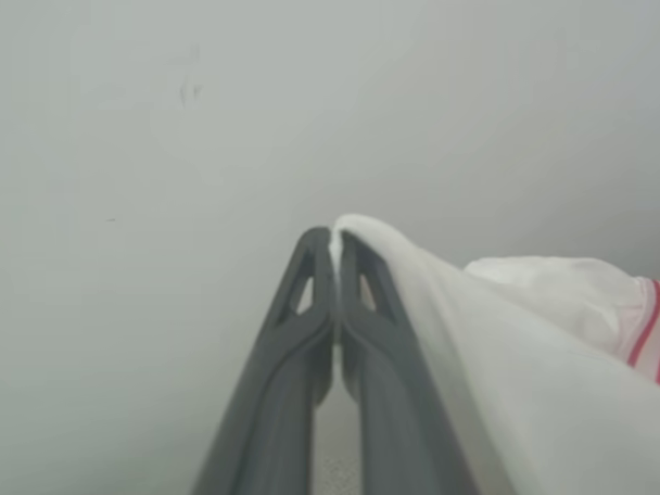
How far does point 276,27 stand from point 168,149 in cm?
17.8

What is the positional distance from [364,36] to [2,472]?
602 millimetres

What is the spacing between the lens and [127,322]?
0.564m

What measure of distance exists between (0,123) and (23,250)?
0.394 ft

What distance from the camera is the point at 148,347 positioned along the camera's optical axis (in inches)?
22.87

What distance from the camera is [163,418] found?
0.622m

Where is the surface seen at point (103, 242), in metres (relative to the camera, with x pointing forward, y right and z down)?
(0.522, -0.217, -0.005)

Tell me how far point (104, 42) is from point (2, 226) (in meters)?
0.195

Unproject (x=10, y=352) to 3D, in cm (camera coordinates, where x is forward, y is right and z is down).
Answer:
(54.9, -31.9, 10.4)

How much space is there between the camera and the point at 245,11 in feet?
1.221

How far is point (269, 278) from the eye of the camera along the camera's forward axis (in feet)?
1.861

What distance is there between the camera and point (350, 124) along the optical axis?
387 millimetres

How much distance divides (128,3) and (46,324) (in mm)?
321

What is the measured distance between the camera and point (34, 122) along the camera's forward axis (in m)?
0.466

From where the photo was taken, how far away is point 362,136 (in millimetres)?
391

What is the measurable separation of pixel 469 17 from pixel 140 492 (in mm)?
434

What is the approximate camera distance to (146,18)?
428 millimetres

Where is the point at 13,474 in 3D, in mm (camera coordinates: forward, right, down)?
(611, -348, 251)
